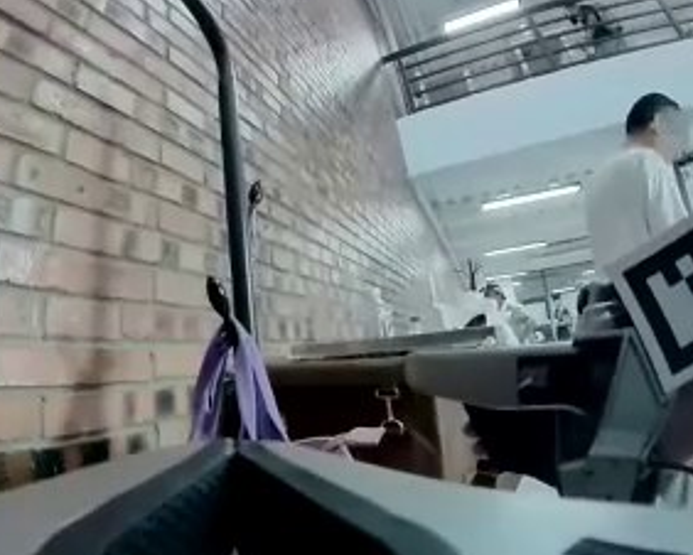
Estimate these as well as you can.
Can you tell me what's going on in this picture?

It shows an indoor space with a tall brick wall, a purple strap hanging near a dark pole, a person in a white top on the right, and a railed upper level above.

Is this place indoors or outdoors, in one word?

Indoors

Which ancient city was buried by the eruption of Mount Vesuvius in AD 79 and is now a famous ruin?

Pompeii

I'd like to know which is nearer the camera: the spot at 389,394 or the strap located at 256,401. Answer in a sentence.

It looks like the strap located at 256,401 is nearer.

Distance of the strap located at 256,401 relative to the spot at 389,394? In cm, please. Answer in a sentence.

The distance is about 21.8 cm.

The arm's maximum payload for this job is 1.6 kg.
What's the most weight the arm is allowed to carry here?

The arm may carry up to 1.6 kg.

